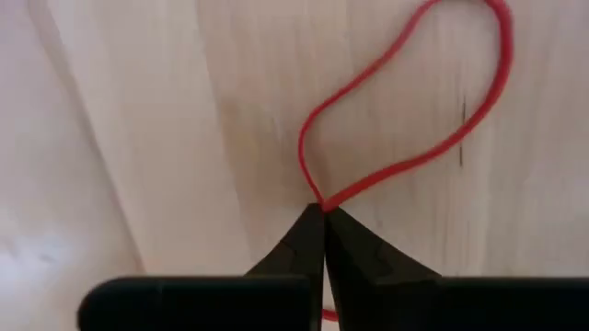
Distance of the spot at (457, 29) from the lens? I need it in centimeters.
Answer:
About 9.1 centimeters.
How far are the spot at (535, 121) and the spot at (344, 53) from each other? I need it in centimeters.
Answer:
Straight line: 6.9 centimeters.
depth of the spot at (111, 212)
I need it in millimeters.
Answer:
The camera is 113 millimeters from the spot at (111, 212).
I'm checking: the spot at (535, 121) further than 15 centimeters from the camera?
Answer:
No.
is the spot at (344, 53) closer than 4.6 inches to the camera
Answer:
Yes.
